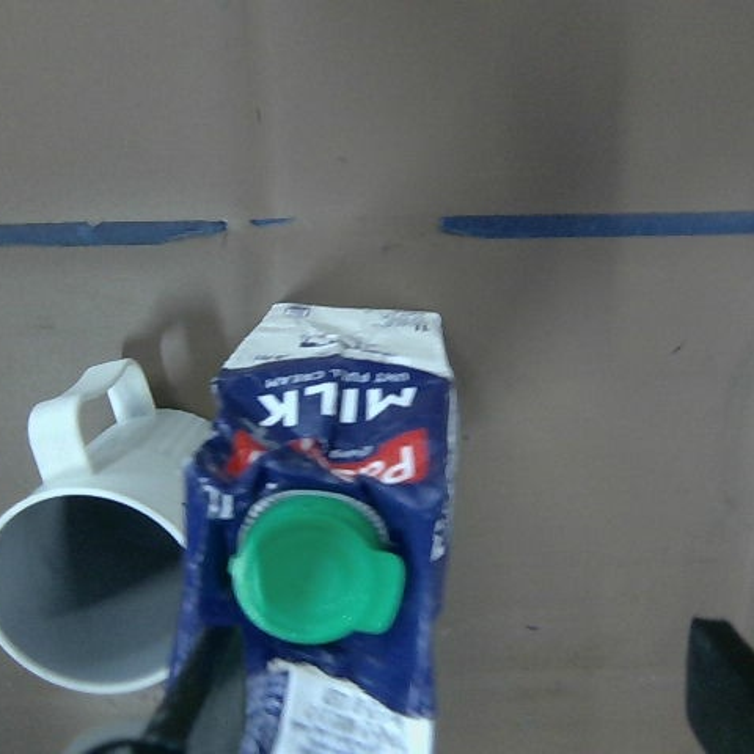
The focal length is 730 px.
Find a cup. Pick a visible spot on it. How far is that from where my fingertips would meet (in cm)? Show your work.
Where the fingertips would meet: pixel (461, 642), depth ≈ 16.0 cm
Cup: pixel (77, 566), depth ≈ 30.4 cm
Forward = object depth − fingertip depth = 30.4 − 16.0 = 14.4 cm
Right of the fingertips ≈ -14.9 cm
Down from the fingertips ≈ 2.0 cm
Total distance = √(forward² + right² + down²) = √(14.4² + (-14.9)² + 2.0²) = 20.8 cm
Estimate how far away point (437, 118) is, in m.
0.299
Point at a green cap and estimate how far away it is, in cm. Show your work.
Position in the image: (318, 580)
Edges: (230, 567), (404, 567)
Size in the image = 404 − 230 = 174 px
Actual size ≈ 4.1 cm
Depth = focal length × actual size ÷ size in the image = 730 × 4.1 ÷ 174 = 17.2 cm
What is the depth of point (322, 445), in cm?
19.0
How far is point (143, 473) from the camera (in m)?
0.260
